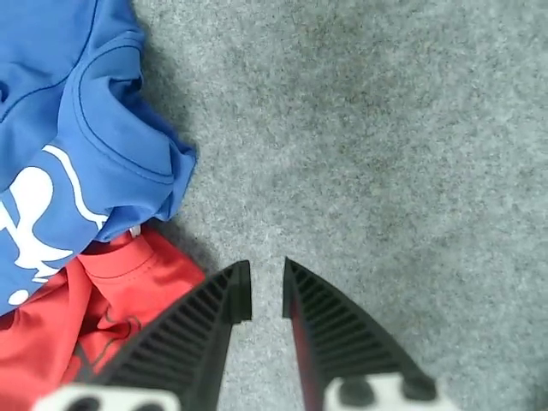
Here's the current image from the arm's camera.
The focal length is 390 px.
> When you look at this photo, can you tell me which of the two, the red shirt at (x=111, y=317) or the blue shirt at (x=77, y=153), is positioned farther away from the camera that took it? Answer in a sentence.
Of the red shirt at (x=111, y=317) and the blue shirt at (x=77, y=153), the one sitting further away is the red shirt.
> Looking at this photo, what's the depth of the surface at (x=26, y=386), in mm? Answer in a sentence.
The surface at (x=26, y=386) appears at a camera distance of 217 mm.
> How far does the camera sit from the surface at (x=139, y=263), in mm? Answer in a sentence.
From where the picture was taken, the surface at (x=139, y=263) is about 217 mm away.
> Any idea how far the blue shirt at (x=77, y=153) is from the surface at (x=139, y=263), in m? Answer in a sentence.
The distance separating the blue shirt at (x=77, y=153) and the surface at (x=139, y=263) is roughly 0.066 m.
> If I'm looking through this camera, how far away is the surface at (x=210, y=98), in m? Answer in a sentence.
The camera is separated from the surface at (x=210, y=98) by 0.244 m.
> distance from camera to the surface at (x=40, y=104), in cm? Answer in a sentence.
From where the picture was taken, the surface at (x=40, y=104) is about 22.5 cm away.
